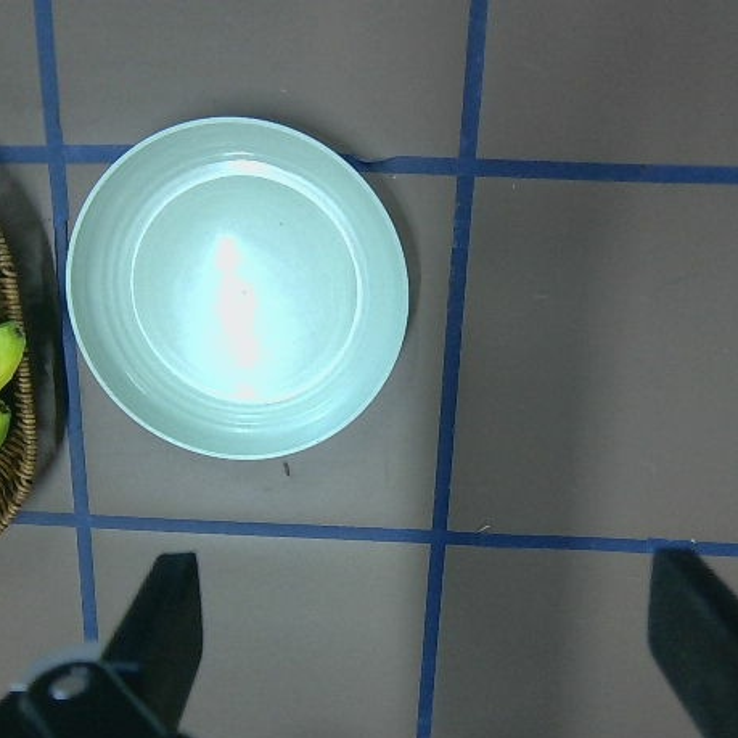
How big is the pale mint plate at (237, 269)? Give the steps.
Physical span ≈ 19.6 cm
Opposite edges: (66, 287), (407, 287)
Apparent span = 407 - 66 = 341 px
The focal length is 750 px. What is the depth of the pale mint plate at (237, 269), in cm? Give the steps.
Depth = focal length * physical span / apparent span = 750 * 19.6 / 341 = 43.1 cm
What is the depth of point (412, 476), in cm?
48.9
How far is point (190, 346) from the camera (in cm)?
46.0
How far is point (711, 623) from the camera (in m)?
0.117
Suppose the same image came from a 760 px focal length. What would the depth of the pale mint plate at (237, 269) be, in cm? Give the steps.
Depth = focal length * physical span / apparent span = 760 * 19.6 / 341 = 43.7 cm
